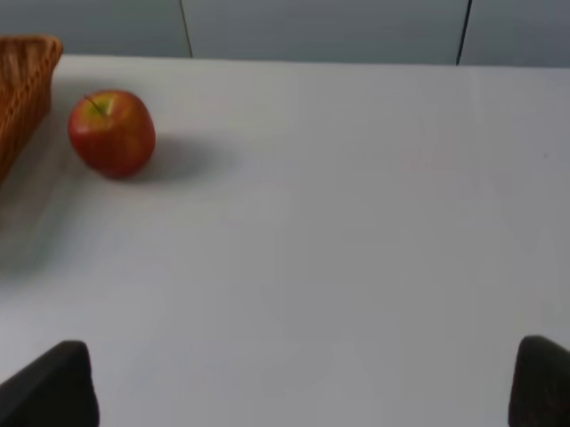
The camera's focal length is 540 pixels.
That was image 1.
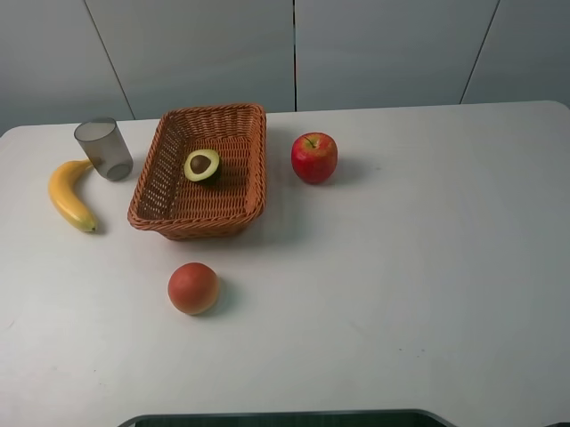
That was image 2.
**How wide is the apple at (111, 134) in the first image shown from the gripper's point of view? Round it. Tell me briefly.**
Just about 3 inches.

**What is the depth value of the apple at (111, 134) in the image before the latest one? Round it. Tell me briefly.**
Looks like 20 inches.

